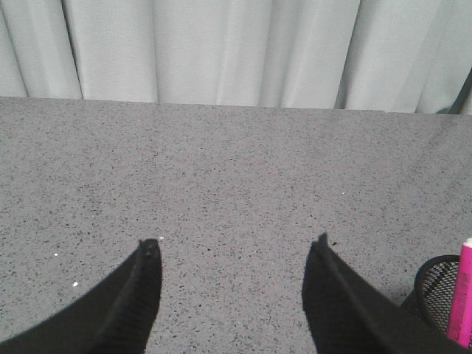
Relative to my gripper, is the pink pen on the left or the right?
Hmm, right.
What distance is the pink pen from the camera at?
About 23.3 centimeters from the camera.
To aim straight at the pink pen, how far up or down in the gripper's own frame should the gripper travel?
Just 10.8 centimeters down.
